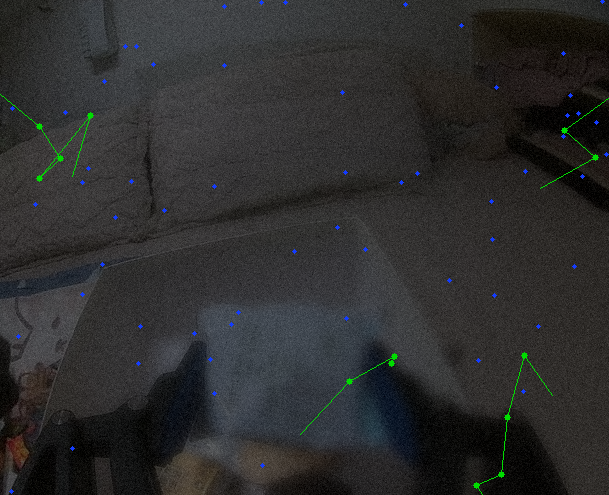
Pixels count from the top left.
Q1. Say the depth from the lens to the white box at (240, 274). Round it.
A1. 10 in or so.

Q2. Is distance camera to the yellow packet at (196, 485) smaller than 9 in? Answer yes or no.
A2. Yes

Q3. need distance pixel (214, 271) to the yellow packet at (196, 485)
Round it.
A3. I'd say 7 in.

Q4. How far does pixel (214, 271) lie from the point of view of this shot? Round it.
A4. Close to 10 in.

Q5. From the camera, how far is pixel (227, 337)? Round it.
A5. Pixel (227, 337) sits about 4 in away.

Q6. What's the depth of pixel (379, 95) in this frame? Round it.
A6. 23 in or so.

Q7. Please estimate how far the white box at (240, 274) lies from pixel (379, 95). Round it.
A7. About 22 in apart.

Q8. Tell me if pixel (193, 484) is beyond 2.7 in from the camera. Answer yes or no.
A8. Yes

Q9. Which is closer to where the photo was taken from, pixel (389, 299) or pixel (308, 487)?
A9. Pixel (308, 487) is closest.

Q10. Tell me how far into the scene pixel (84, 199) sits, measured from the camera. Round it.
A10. The depth is 20 in.

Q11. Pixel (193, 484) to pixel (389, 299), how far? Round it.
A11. It's about 8 in.

